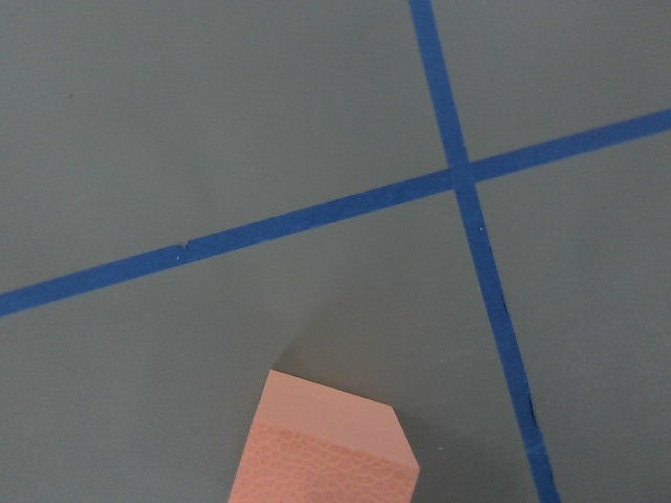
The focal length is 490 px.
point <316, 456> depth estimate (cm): 17
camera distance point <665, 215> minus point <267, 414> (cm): 6
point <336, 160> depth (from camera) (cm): 22
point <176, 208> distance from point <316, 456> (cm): 13
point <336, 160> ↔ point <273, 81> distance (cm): 5
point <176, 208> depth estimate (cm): 22
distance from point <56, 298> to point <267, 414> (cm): 12
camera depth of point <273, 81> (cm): 22
